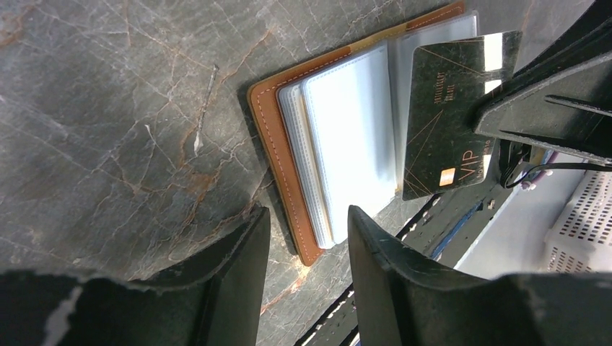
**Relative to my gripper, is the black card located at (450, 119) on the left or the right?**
The black card located at (450, 119)? right.

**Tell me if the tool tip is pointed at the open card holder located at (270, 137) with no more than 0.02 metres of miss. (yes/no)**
No

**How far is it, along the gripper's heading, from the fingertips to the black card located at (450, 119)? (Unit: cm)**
4 centimetres or so.

